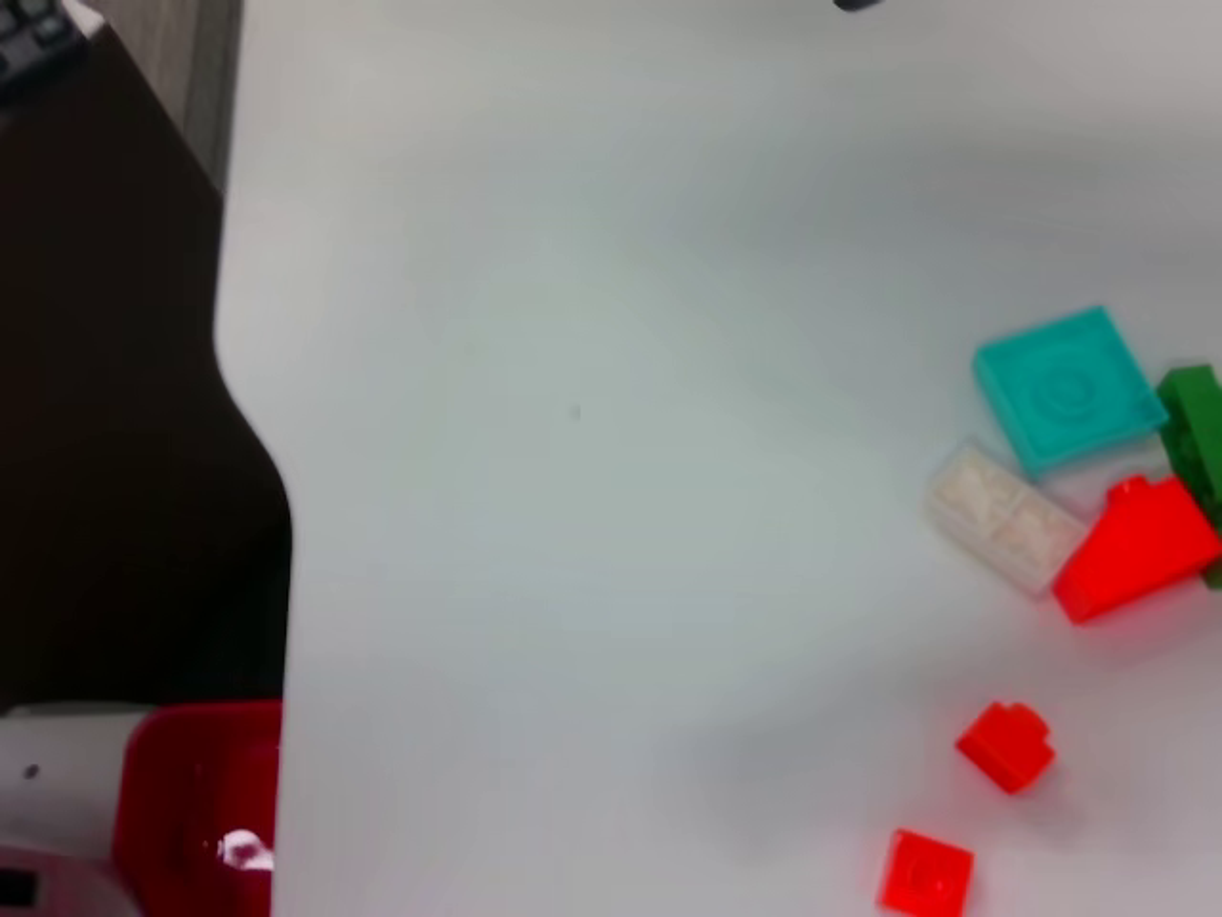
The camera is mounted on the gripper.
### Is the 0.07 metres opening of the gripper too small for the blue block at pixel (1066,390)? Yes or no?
no

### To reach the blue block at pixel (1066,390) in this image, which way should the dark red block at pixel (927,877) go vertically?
up

